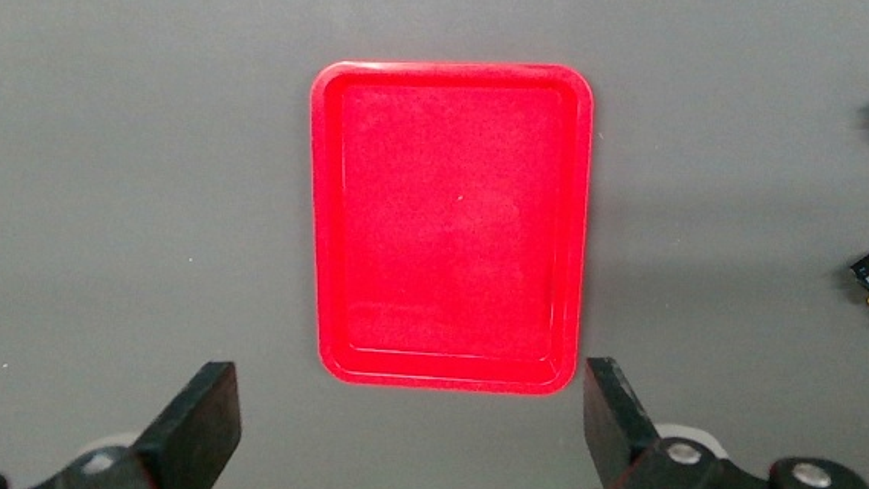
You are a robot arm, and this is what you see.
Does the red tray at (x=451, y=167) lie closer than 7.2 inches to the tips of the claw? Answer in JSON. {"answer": false}
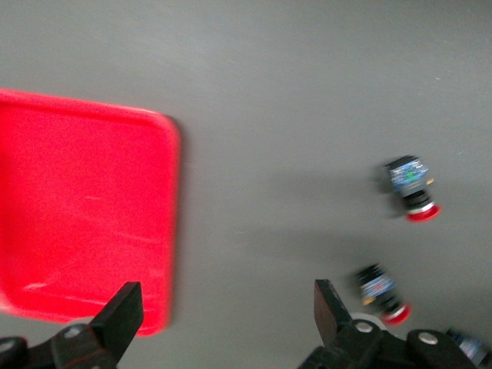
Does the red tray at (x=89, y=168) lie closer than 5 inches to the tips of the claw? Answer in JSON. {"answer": false}
